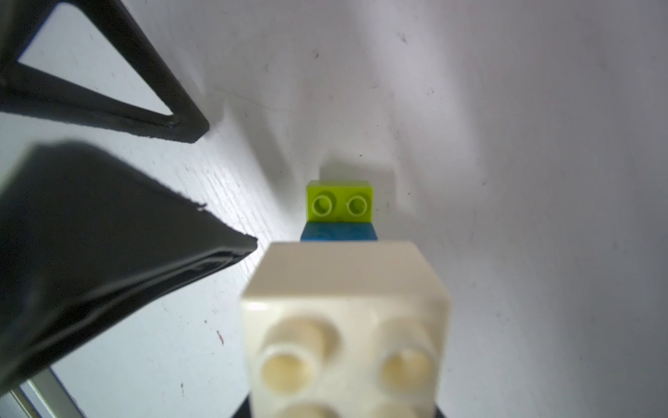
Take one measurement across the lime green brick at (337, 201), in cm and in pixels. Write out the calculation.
Actual span ~ 3.2 cm
Edges: (306, 201), (372, 201)
Span in pixels = 372 - 306 = 66 px
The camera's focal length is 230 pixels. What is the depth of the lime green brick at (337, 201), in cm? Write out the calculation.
Distance from the camera = focal length * actual span / span in pixels = 230 * 3.2 / 66 = 11.2 cm
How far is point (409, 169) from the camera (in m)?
0.14
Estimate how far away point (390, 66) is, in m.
0.13
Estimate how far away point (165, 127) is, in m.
0.11
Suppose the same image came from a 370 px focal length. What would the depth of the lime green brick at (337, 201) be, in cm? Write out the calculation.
Distance from the camera = focal length * actual span / span in pixels = 370 * 3.2 / 66 = 17.9 cm
